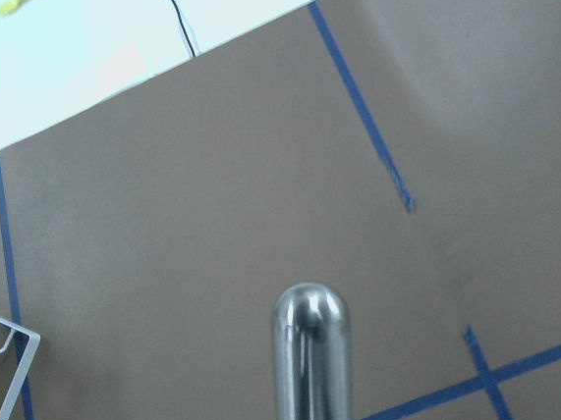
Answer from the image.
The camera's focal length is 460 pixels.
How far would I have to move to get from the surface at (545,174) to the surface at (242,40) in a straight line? 13.0 in
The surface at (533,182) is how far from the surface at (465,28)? 6.6 in
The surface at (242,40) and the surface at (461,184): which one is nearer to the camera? the surface at (461,184)
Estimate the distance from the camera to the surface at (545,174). 15.3 in
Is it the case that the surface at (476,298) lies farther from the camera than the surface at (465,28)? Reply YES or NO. NO
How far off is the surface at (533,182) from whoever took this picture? 15.3 in
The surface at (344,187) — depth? 16.8 in
